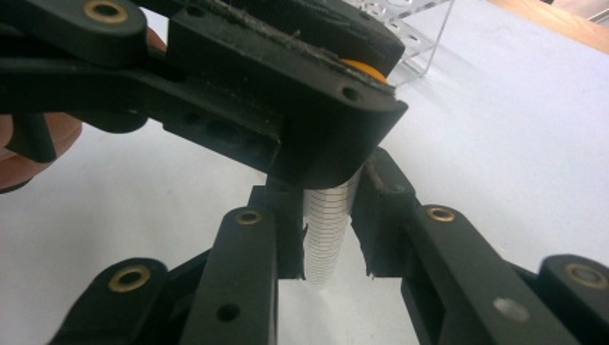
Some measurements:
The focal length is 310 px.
Would you say the spot at (99, 155) or the spot at (418, 276) is farther from the camera? Answer in a sentence.
Comparing how far the spot at (99, 155) and the spot at (418, 276) are from the camera, the farther is the spot at (99, 155).

What's the range from the camera to the spot at (36, 250)? Answer in a sentence.
The camera sees the spot at (36, 250) at a depth of 17.8 cm.

Report the depth value at the spot at (601, 144). Answer in a sentence.
The distance from the camera to the spot at (601, 144) is 22.7 cm.

Is the distance from the camera to the spot at (540, 99) smaller than the distance from the camera to the spot at (433, 20)?
yes

Let me know whether the spot at (312, 301) is farther from the camera than 30 cm.
no

Straight-line distance, the spot at (36, 250) to the spot at (418, 276)? Answer in a sentence.
distance from the spot at (36, 250) to the spot at (418, 276) is roughly 21.0 cm

